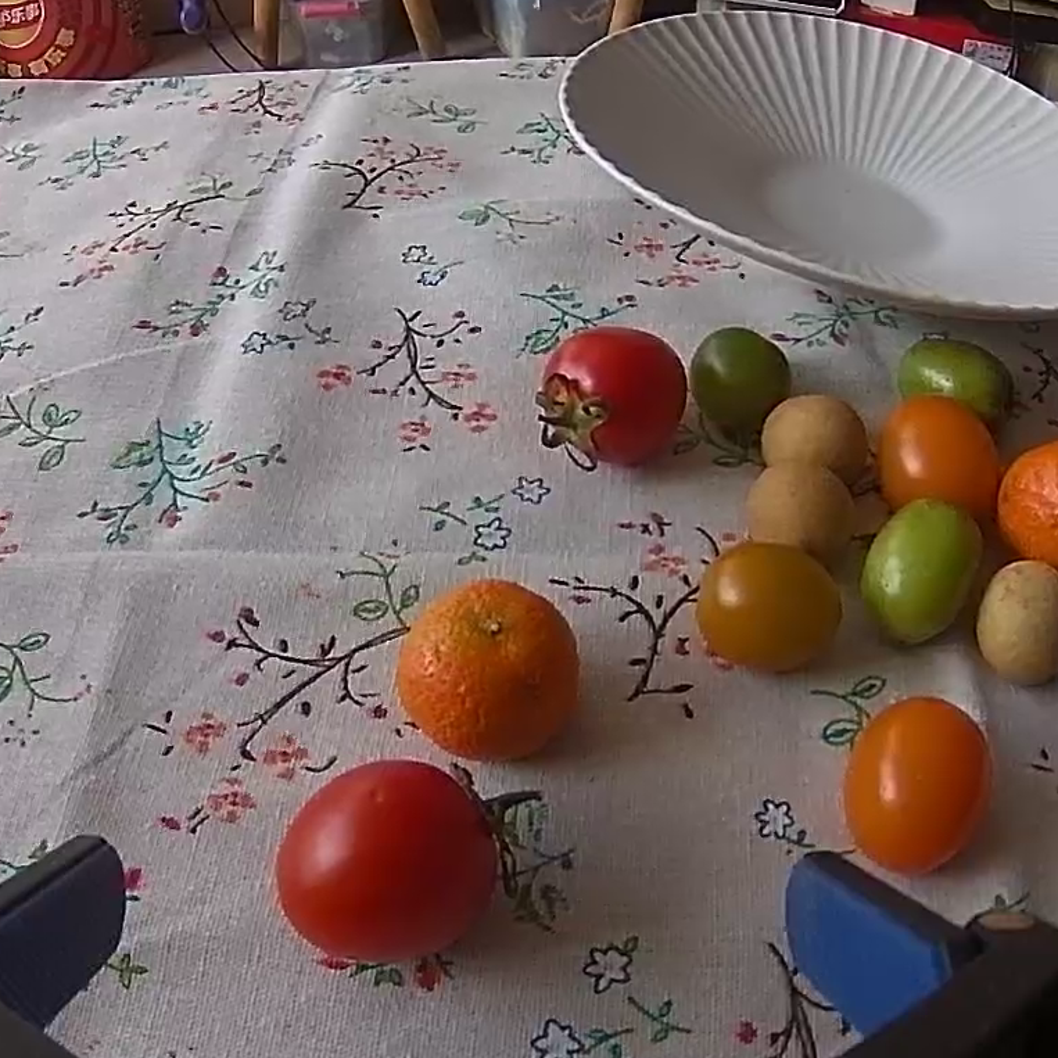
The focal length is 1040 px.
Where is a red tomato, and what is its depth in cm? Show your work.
Position in the image: (390, 865)
Edges: (276, 861), (498, 861)
Apparent span = 498 - 276 = 222 px
Real span ~ 3.9 cm
Distance = focal length * real span / apparent span = 1040 * 3.9 / 222 = 18.3 cm
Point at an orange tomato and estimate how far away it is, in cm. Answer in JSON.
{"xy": [938, 452], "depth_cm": 22.9}
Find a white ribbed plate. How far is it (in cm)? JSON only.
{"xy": [860, 158], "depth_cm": 34.3}
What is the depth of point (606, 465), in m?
0.266
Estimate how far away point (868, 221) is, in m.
0.324
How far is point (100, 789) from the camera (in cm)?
21.5
